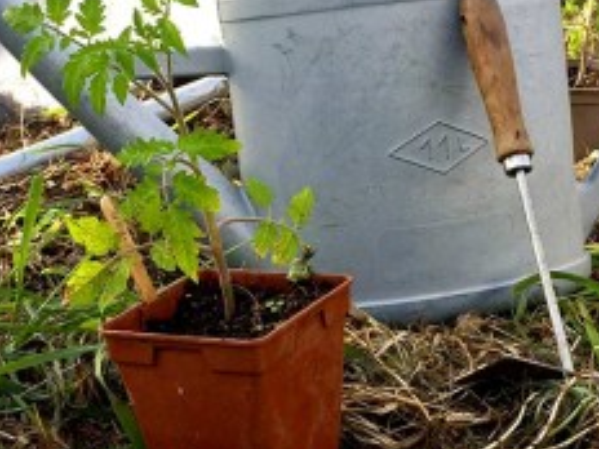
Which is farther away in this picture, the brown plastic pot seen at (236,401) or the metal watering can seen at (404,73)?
The metal watering can is the more distant one.
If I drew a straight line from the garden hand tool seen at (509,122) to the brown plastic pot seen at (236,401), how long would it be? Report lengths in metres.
Around 0.277 metres.
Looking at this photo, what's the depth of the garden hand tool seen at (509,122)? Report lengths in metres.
Maybe 1.329 metres.
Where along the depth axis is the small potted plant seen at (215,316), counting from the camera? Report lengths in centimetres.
Approximately 123.0 centimetres.
